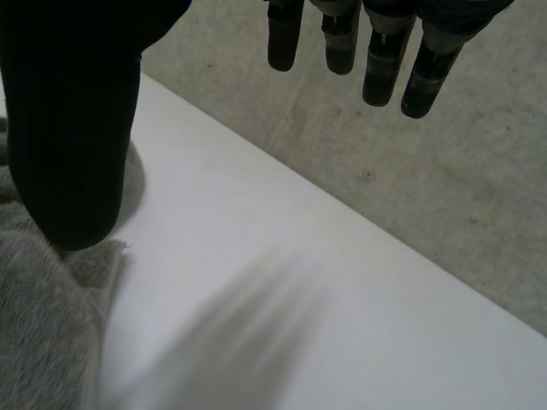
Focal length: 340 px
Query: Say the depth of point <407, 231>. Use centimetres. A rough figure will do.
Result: It's 65 cm away.
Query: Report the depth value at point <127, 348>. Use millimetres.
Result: 259 mm from the camera.
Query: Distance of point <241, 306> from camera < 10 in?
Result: No.
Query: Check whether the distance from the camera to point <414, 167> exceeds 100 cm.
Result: No.
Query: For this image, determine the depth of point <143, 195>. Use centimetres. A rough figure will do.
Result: The depth is 42 cm.
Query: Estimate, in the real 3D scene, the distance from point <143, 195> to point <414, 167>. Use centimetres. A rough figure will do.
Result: approx 47 cm
